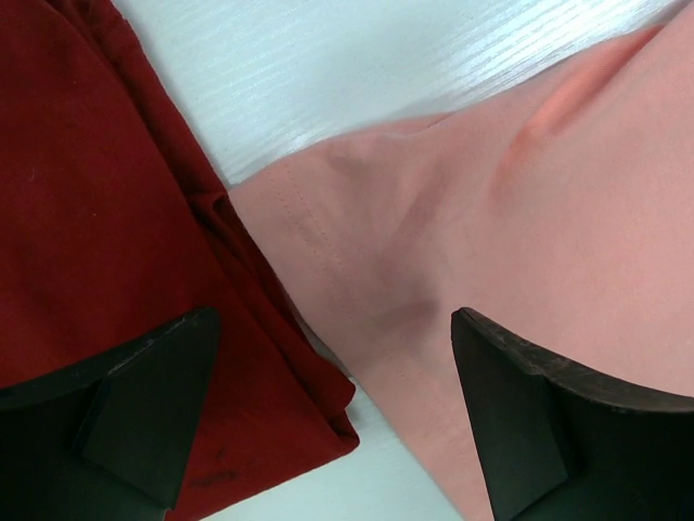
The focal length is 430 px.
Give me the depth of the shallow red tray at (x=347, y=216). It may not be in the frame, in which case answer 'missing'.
missing
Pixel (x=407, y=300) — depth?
I'd say 17.8 cm.
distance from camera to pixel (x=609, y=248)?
Pixel (x=609, y=248) sits about 17.0 cm away.
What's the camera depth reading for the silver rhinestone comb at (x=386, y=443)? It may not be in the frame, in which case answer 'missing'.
missing
